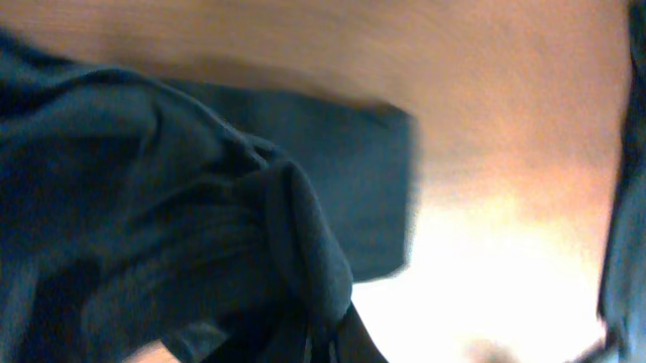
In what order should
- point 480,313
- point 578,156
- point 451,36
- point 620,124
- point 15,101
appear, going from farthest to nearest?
point 620,124, point 578,156, point 480,313, point 451,36, point 15,101

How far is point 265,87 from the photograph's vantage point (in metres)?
0.229

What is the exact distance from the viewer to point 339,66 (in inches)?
10.05

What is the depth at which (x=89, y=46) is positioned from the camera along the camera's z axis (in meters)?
0.179

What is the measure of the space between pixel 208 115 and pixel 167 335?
5.39 inches

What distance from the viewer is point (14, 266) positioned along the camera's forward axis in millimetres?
170

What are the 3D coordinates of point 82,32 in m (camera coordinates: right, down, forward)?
(-0.132, -0.082, 0.177)

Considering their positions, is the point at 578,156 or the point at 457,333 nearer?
the point at 457,333

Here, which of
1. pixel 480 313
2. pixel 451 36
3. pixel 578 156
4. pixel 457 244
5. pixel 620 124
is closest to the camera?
pixel 451 36

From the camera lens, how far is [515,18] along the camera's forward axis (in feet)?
1.158

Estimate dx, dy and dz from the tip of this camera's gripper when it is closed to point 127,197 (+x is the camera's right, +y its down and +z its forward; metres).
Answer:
(-0.115, -0.025, 0.098)

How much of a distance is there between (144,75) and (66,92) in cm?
4.0

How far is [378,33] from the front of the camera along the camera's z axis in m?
0.269

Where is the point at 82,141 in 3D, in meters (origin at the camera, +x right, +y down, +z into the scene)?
(-0.134, -0.022, 0.180)

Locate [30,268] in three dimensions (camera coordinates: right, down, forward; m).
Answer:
(-0.156, 0.046, 0.172)

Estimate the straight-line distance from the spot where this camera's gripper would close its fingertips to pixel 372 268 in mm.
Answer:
205

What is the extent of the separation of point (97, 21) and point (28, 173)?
90mm

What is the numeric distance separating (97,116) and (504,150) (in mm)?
378

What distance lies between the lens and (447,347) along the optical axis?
355mm

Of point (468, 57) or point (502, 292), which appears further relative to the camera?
point (502, 292)

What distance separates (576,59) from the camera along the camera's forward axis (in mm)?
422

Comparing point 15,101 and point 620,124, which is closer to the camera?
point 15,101

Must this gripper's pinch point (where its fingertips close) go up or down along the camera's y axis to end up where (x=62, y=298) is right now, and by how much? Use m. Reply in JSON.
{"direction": "down", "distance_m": 0.031}

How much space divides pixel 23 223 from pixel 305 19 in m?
0.212

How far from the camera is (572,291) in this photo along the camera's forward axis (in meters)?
0.485

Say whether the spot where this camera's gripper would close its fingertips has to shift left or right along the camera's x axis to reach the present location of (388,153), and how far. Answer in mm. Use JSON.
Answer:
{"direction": "right", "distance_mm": 57}

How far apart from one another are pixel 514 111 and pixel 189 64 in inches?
13.47
